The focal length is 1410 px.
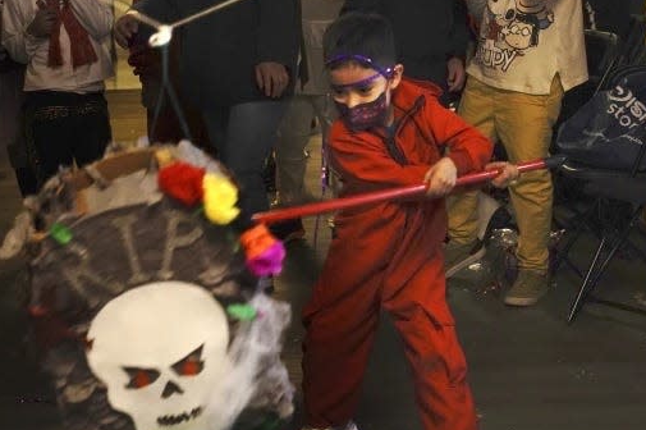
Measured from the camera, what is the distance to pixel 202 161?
2.48 m

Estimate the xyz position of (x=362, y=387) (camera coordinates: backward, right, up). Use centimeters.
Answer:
(-397, 11, -48)

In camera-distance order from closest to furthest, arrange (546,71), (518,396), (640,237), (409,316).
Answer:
(409,316)
(518,396)
(546,71)
(640,237)

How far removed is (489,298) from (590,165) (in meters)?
0.57

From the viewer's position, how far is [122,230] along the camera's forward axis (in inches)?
92.0

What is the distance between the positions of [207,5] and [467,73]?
1210 millimetres

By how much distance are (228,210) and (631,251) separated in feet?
9.62

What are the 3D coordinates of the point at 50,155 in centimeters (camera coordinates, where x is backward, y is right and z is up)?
(-465, -89, 19)

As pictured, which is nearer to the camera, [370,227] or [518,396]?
[370,227]

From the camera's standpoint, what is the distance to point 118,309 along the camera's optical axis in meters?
2.30

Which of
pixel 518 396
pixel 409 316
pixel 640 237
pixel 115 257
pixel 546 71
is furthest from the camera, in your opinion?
pixel 640 237

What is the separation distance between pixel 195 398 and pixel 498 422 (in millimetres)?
1537

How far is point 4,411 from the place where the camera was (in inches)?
150

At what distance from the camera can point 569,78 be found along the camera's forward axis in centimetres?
461

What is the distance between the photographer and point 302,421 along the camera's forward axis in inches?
144

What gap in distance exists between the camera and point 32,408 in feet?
12.5

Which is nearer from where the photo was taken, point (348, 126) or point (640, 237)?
point (348, 126)

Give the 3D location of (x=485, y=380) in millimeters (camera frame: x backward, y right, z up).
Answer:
(-4018, 463, -472)

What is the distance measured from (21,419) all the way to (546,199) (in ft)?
6.16

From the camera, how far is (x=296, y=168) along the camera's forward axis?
578 centimetres

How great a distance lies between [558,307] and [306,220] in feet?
5.54

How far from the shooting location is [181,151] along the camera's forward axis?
2479 millimetres
